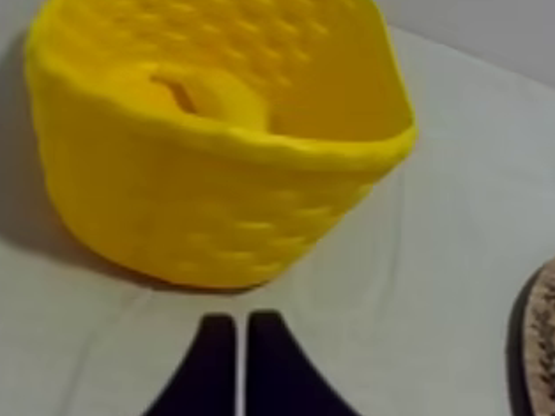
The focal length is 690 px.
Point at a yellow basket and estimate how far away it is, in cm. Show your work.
Location: (204, 220)
Endpoints: (27, 38), (380, 179)
Span in pixels = √((380 - 27)² + (179 - 38)²) = 380 px
Real span ≈ 18.1 cm
Depth = focal length × real span / span in pixels = 690 × 18.1 / 380 = 32.9 cm
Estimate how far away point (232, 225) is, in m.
0.328
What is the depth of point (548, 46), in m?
0.704
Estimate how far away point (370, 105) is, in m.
0.396
